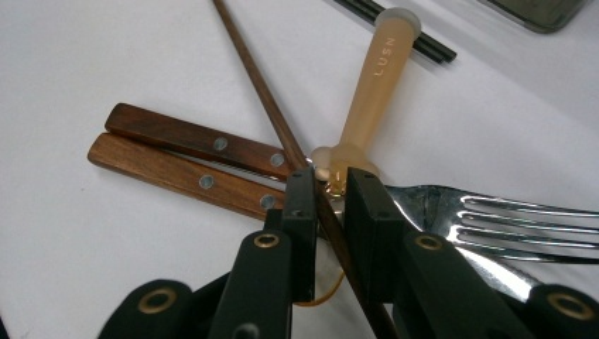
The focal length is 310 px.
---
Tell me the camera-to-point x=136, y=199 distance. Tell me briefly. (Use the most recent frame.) Its depth is about 13.8 cm.
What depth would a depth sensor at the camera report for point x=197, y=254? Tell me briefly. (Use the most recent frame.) I'd say 12.6 cm.
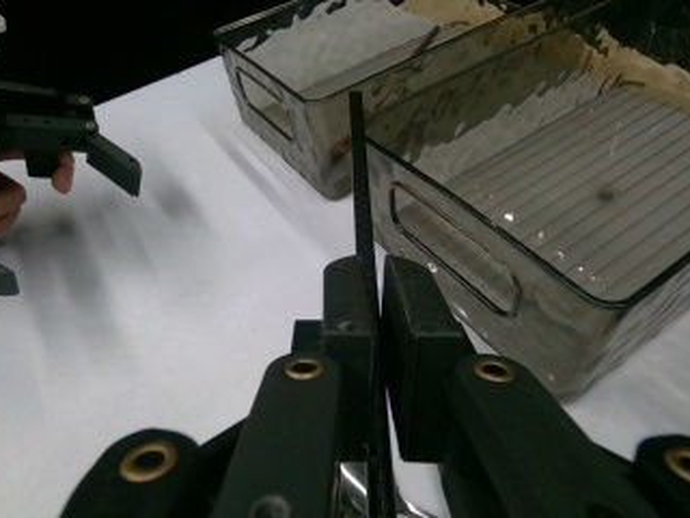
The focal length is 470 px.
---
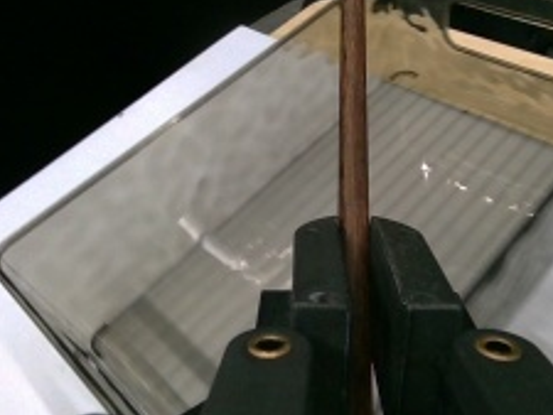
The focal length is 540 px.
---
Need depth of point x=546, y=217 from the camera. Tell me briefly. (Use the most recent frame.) 17.9 cm.
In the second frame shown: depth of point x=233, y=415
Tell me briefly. That's 22.8 cm.
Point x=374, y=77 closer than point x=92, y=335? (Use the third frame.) no
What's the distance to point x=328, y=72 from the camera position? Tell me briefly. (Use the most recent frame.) Depth: 30.7 cm.
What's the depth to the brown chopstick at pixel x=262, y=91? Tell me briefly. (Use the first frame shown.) Roughly 15.0 cm from the viewpoint.
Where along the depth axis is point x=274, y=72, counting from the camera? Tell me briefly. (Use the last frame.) The depth is 27.8 cm.
